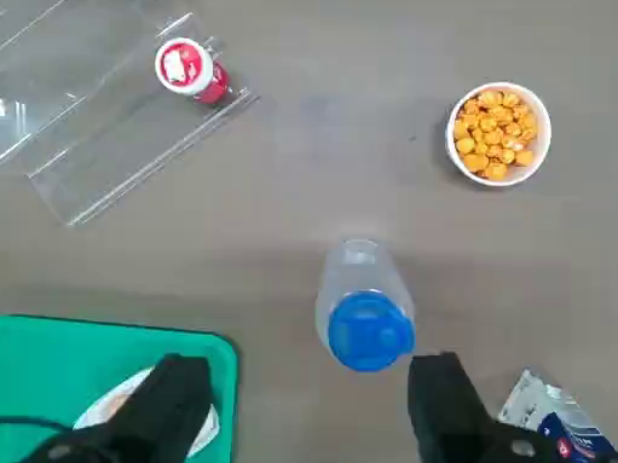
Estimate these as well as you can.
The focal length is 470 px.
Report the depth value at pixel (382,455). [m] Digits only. 0.640
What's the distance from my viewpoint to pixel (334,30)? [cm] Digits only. 57.0
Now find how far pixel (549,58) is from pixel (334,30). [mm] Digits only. 271
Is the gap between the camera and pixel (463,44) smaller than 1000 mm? yes
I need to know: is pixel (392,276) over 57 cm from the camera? no
